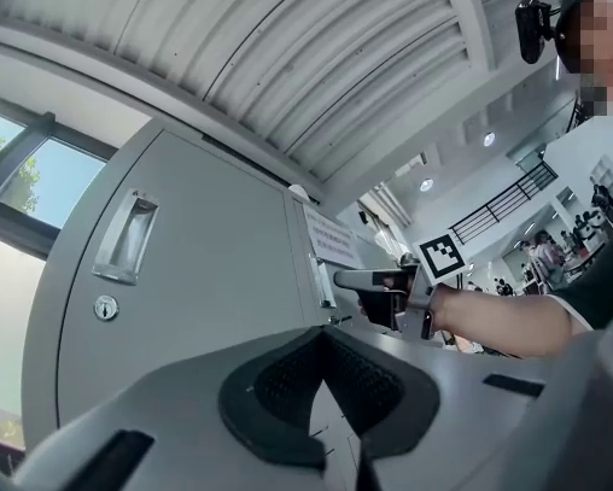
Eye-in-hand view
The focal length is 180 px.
### So how far away from us is pixel (363, 262) in this picture? Tell me briefly.
In this image, the depth of pixel (363, 262) is roughly 52.4 cm.

### distance camera pixel (307, 136)
Tell me briefly.
From the lens, pixel (307, 136) is about 132.9 cm away.

### What is the depth value of pixel (194, 288)? Tell me briefly.
Pixel (194, 288) has a depth from the camera of 16.8 cm.

### Is it more than 20 cm from the camera to pixel (304, 315)? True or false?
true

### distance from camera to pixel (421, 276)? Tell me briefly.
Pixel (421, 276) is at a depth of 20.9 cm.

### Answer this for the image: pixel (217, 111) closer to the camera than pixel (313, 270)? True or false?
false

